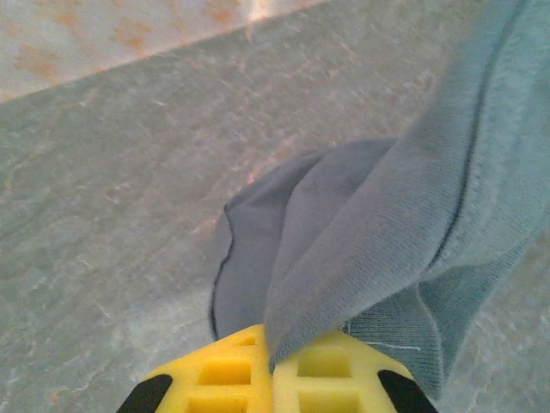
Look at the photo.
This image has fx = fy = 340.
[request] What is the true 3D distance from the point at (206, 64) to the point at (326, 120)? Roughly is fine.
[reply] around 21 centimetres
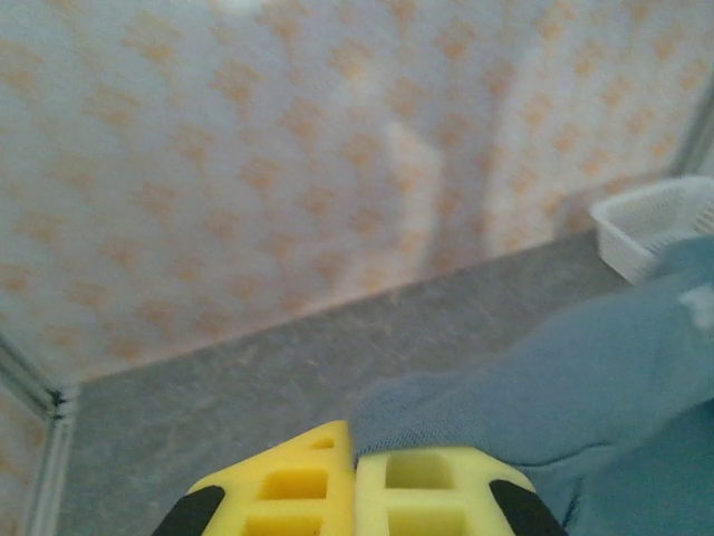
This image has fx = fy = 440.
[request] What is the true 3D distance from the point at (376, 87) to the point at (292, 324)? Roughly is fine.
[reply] around 41 centimetres
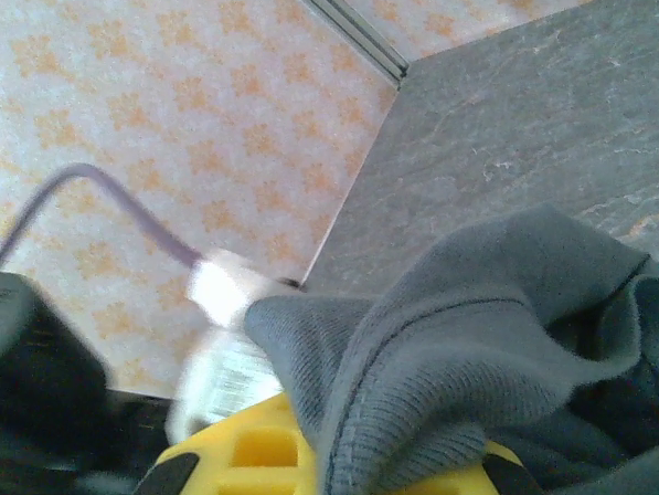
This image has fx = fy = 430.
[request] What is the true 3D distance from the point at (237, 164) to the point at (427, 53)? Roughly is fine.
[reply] around 37 centimetres
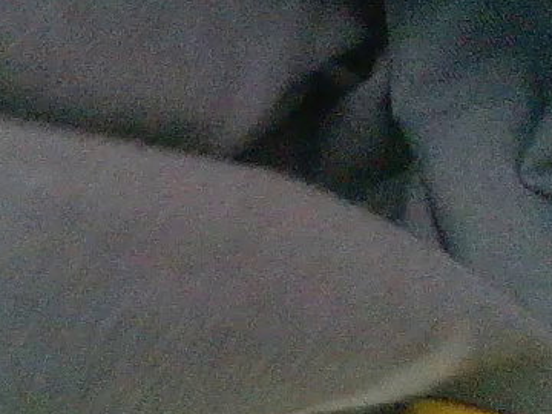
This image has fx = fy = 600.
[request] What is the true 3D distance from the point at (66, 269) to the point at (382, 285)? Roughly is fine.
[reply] around 4 centimetres
